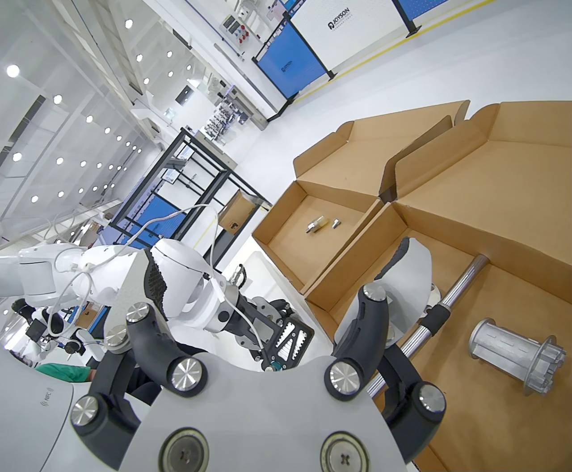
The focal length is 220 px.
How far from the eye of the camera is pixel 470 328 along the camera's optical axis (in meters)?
0.225

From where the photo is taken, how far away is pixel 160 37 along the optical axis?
409.9 cm

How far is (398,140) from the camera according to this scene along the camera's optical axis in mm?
464

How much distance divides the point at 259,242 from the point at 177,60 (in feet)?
18.337

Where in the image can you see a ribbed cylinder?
[514,352]

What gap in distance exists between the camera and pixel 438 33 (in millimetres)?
1813

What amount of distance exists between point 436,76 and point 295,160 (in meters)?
1.720

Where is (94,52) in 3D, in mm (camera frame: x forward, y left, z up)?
(2909, 2570, 2386)

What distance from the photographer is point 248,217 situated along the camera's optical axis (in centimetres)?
147.4

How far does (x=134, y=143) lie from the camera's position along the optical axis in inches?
190.34

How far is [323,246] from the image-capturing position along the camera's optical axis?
19.09 inches

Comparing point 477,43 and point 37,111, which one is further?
point 37,111

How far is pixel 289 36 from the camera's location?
10.218 feet

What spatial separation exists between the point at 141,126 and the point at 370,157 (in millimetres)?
5561

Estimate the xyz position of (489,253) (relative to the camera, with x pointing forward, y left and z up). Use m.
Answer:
(0.235, -0.257, -0.042)

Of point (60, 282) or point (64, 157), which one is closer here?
point (60, 282)

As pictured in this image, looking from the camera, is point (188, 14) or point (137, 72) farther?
point (137, 72)

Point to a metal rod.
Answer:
(452, 296)

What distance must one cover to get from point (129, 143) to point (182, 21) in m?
3.006
